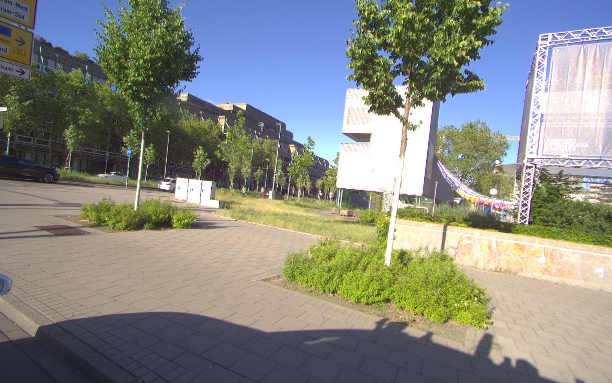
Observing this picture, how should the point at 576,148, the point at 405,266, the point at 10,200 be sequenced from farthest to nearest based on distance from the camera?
1. the point at 576,148
2. the point at 10,200
3. the point at 405,266

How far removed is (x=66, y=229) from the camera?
694cm

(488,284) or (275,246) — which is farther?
(275,246)

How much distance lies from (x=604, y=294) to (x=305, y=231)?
7619 millimetres

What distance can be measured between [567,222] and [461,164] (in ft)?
189

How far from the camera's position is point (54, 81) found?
47.4 m

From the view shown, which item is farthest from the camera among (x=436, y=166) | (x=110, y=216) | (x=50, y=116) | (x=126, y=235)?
(x=50, y=116)

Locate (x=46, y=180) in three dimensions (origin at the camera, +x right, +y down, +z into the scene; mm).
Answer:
(-18185, -1311, 21897)

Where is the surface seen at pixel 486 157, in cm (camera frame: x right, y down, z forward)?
(3545, -813, 6216)

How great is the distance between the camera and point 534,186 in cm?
1436

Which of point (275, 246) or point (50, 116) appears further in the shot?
point (50, 116)

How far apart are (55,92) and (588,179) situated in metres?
64.3

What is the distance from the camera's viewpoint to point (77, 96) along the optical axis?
5091cm

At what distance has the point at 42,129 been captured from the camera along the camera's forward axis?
55540 mm

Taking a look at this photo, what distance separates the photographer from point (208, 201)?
742 inches

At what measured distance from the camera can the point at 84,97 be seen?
202 ft

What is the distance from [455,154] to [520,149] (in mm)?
56093

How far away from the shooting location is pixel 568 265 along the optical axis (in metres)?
7.04

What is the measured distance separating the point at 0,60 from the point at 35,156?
6377 cm

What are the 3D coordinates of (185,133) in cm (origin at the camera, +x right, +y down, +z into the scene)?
(-2798, -1478, 7248)

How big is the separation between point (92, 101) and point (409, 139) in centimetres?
6278

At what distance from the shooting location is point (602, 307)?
18.1ft

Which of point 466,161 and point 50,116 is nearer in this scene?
point 50,116
